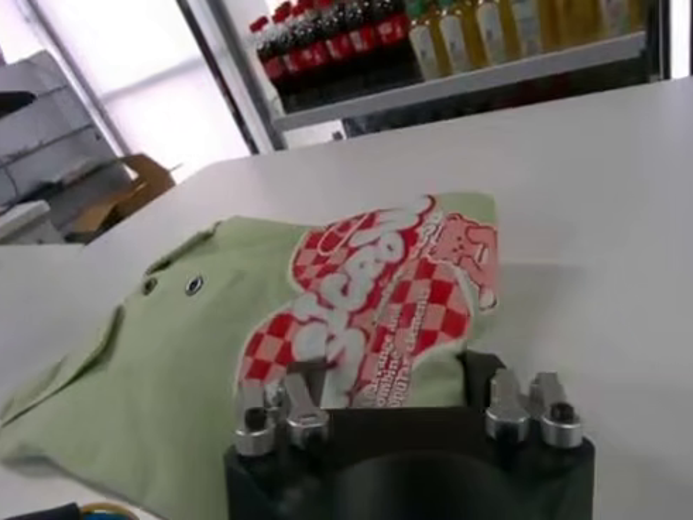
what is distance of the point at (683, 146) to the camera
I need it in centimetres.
About 31.0 cm from the camera.
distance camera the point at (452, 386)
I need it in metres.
I'd say 0.195 m.
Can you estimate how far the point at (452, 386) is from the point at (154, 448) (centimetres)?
15.8 cm or so.
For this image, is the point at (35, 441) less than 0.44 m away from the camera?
Yep
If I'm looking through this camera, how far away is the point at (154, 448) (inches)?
The point at (154, 448) sits about 9.7 in away.
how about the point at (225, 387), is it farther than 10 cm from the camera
Yep
